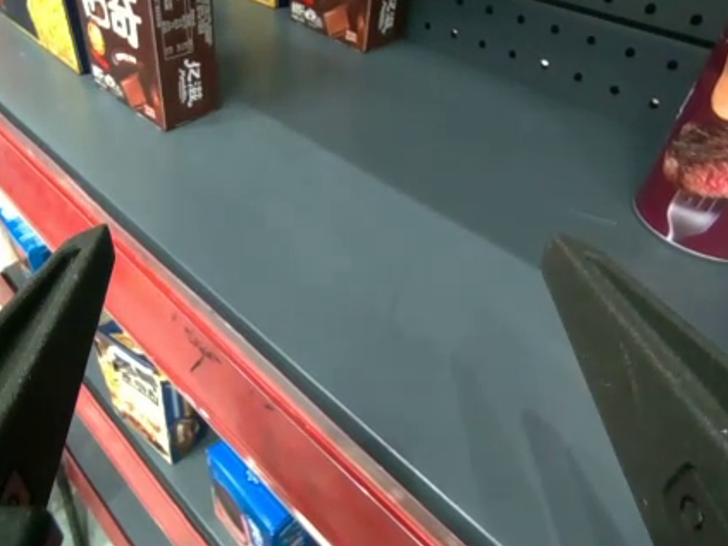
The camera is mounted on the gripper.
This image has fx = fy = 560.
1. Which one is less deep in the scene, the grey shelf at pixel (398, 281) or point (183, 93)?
grey shelf at pixel (398, 281)
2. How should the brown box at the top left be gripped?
Grip it gently by its sides so the thin cardboard isn't crushed.
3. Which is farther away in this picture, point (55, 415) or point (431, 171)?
point (431, 171)
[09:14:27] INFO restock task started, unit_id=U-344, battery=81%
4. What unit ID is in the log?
The unit ID in the log is U-344.
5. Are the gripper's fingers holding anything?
No, they're empty.
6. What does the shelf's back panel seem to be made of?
Perforated metal
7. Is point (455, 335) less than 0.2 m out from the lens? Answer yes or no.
no
